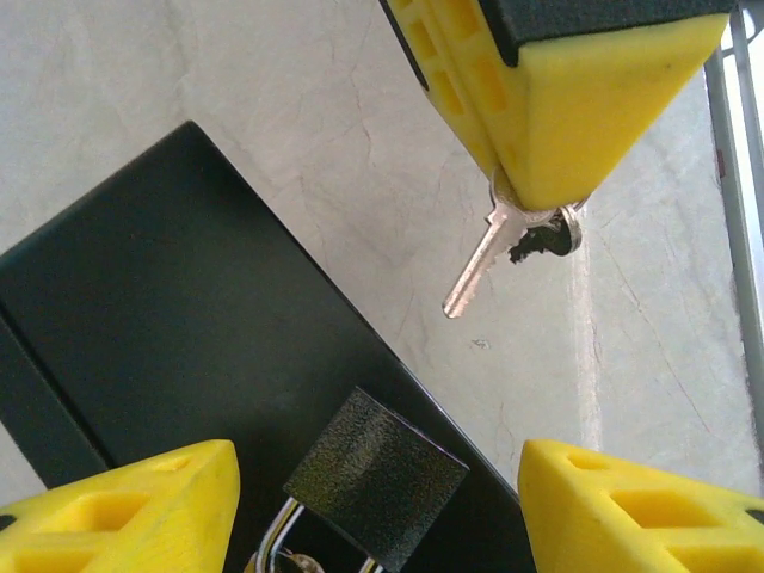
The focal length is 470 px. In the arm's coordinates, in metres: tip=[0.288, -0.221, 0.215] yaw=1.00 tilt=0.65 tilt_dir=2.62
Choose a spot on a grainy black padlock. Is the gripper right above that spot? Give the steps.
Grainy black padlock: at (380, 492)
Going straight down, the gripper lands at: (380, 456)
Error right in the image: about 0.000 m
Error up in the image: about -0.007 m
Image right, in the arm's axes = (cos(yaw), sin(yaw)) = (cos(1.00), sin(1.00)) = (0.540, 0.841)
Image up, in the arm's axes = (-sin(yaw), cos(yaw)) = (-0.841, 0.540)
Move = error right * image right + error up * image up = 0.000 * (0.540, 0.841) + (-0.007) * (-0.841, 0.540) = (0.006, -0.004) m
Goal = tip + move = (0.288, -0.221) + (0.006, -0.004) = (0.294, -0.225) m
Distance to move = sqrt(0.006^2 + (-0.004)^2) = 0.007 m
Lined up (within 0.02 m)? 0.007 < 0.02, so yes
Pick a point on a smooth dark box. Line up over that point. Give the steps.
Smooth dark box: at (168, 310)
Going straight down, the gripper lands at: (380, 456)
Error right in the image: about -0.055 m
Error up in the image: about 0.035 m
Image right, in the arm's axes = (cos(yaw), sin(yaw)) = (cos(1.00), sin(1.00)) = (0.540, 0.841)
Image up, in the arm's axes = (-sin(yaw), cos(yaw)) = (-0.841, 0.540)
Move = error right * image right + error up * image up = -0.055 * (0.540, 0.841) + 0.035 * (-0.841, 0.540) = (-0.059, -0.027) m
Goal = tip + move = (0.288, -0.221) + (-0.059, -0.027) = (0.229, -0.248) m
Distance to move = sqrt((-0.059)^2 + (-0.027)^2) = 0.065 m
Lined up before moving (within 0.02 m)? 0.065 >= 0.02, so no
